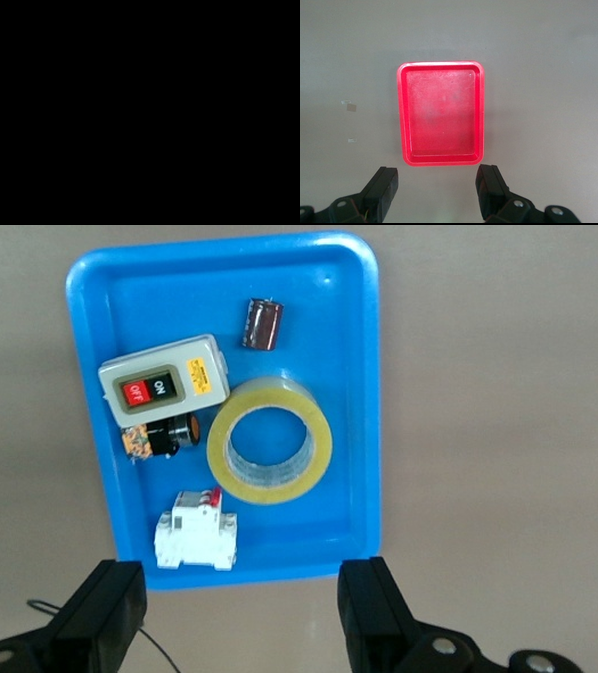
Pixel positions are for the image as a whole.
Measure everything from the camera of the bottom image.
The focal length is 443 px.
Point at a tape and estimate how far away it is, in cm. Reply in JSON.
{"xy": [324, 445], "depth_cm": 39.4}
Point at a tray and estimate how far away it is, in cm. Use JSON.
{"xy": [335, 309], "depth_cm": 40.7}
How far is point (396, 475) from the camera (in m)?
0.458
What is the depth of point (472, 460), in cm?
45.6
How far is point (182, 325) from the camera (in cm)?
40.6
